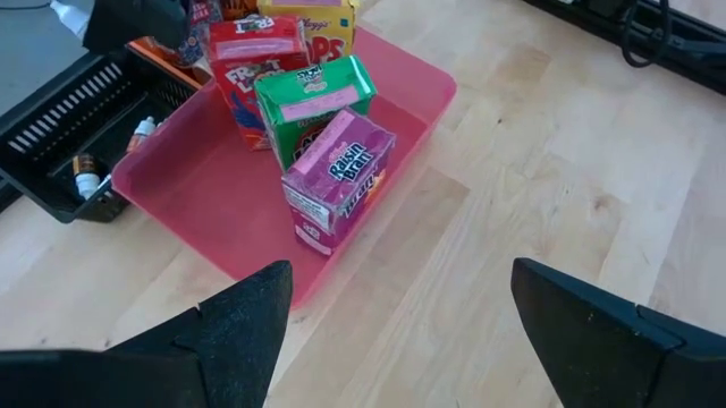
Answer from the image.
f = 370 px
Relative to my gripper, is the pink-red tray @ (204,193) on the left or the right?
left
For this image, determine the depth of the pink-red tray @ (204,193). [metres] Just the number.
0.352
